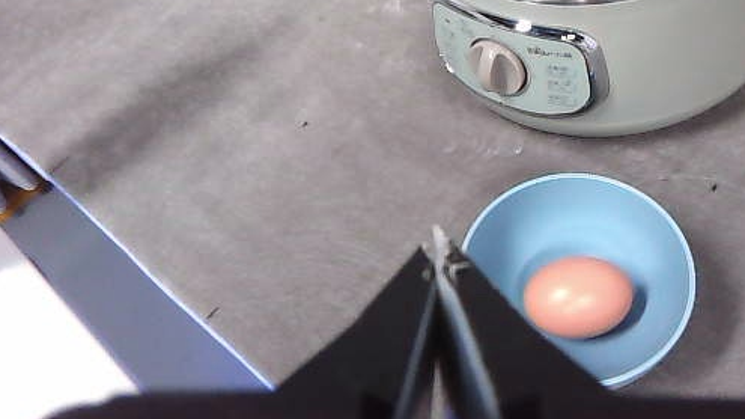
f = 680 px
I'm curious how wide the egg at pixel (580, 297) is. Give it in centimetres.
5.8 cm
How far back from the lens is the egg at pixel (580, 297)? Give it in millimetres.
362 mm
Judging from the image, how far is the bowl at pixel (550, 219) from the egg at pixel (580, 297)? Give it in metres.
0.055 m
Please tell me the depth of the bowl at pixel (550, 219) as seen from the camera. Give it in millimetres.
402 mm
